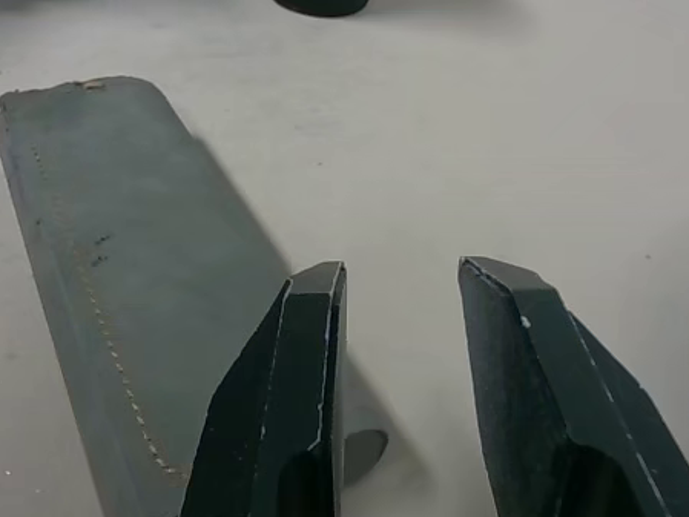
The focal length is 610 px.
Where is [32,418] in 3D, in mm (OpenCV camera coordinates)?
(-76, 39, 148)

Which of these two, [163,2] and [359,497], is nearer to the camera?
[359,497]

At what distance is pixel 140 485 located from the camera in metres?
0.107

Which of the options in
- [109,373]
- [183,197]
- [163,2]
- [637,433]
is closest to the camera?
[637,433]

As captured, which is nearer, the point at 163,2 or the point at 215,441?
the point at 215,441

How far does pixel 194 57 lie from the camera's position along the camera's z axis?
0.271 metres

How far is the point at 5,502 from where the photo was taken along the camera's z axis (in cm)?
13.3

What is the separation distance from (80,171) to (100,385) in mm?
72

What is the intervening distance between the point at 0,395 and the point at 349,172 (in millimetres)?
131

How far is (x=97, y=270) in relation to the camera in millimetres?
142

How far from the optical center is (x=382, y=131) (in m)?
0.244

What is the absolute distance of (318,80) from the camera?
26.7cm

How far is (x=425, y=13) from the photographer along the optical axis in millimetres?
325

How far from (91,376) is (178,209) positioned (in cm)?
5.6

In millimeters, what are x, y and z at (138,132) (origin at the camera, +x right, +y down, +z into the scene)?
(-64, -39, 184)

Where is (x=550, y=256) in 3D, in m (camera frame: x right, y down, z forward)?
(0.068, -0.001, 0.202)

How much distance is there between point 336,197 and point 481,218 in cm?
5.1

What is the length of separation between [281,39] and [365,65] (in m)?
0.046

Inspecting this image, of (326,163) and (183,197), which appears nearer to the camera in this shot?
(183,197)

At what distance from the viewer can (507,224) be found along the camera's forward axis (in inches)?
8.32

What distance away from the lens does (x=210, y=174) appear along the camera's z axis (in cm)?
18.1

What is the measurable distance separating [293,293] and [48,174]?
11.4 cm

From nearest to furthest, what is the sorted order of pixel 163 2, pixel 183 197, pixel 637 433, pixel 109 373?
pixel 637 433 < pixel 109 373 < pixel 183 197 < pixel 163 2
